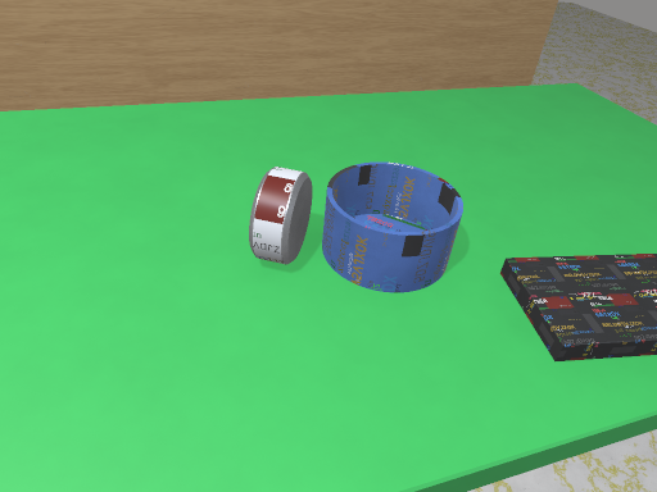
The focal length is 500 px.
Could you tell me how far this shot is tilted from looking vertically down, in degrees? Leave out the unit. 53
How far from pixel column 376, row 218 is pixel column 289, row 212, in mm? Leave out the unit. 147
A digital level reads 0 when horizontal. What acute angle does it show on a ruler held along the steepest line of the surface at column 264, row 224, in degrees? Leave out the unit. 69
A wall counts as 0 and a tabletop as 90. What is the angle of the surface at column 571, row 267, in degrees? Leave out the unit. 90
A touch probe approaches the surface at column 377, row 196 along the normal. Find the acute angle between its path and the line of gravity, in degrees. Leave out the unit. 90
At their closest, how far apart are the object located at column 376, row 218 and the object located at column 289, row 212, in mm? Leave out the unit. 15
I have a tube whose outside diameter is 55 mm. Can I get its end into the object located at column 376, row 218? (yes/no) Yes
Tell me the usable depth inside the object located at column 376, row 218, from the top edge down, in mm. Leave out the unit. 60
